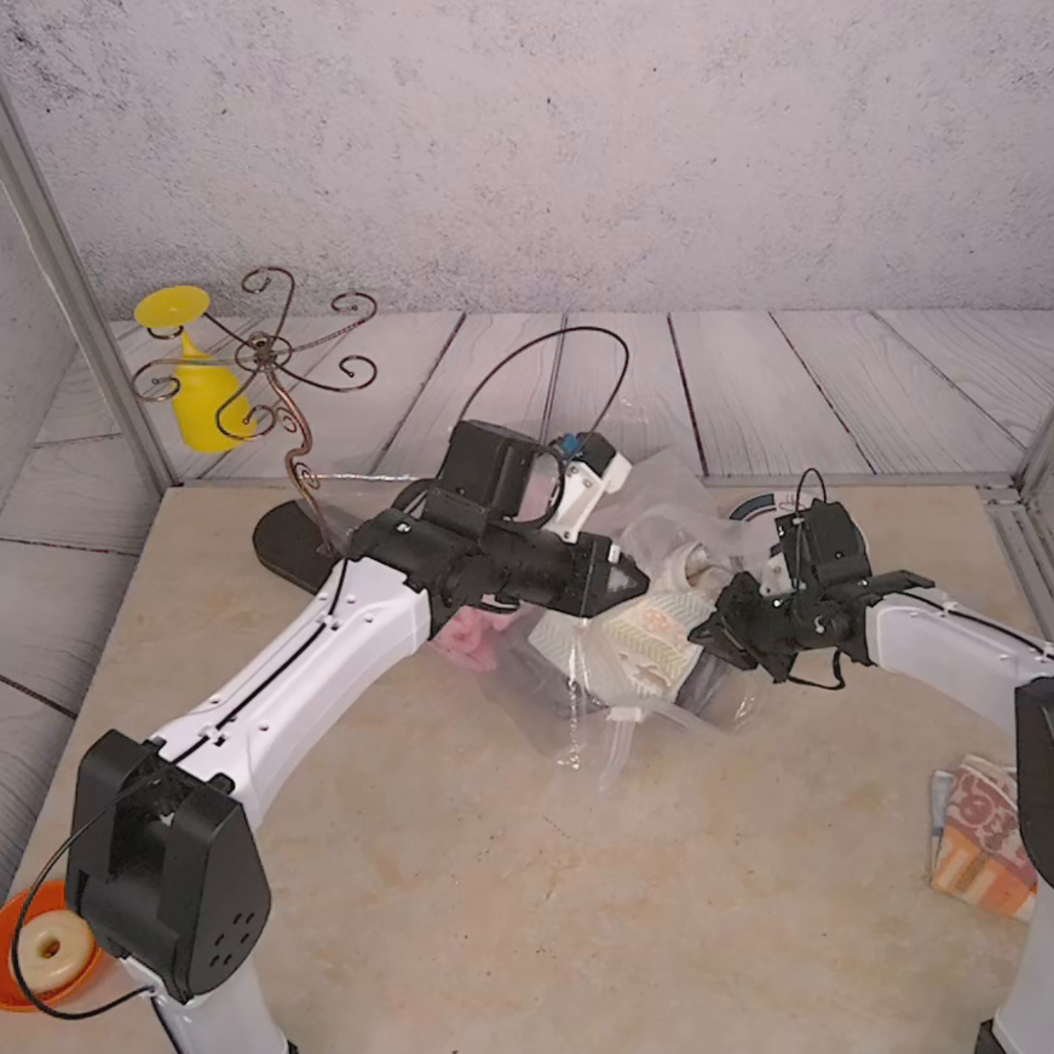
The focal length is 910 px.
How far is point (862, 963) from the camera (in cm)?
83.9
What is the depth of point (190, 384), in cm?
97.7
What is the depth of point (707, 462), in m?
1.255
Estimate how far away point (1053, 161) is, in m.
0.946
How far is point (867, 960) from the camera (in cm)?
84.0
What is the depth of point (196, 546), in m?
1.163
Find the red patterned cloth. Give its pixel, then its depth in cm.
(977, 853), 87.2 cm
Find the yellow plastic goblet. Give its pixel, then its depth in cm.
(214, 409), 85.0 cm
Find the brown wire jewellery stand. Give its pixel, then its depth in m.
(255, 408), 0.857 m
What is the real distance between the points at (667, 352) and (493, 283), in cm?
23.1
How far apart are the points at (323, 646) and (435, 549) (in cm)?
10.3
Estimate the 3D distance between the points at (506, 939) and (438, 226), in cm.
73.9
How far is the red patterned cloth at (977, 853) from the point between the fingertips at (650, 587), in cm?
41.9
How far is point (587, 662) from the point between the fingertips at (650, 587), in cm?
9.6
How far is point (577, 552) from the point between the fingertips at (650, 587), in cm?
10.3
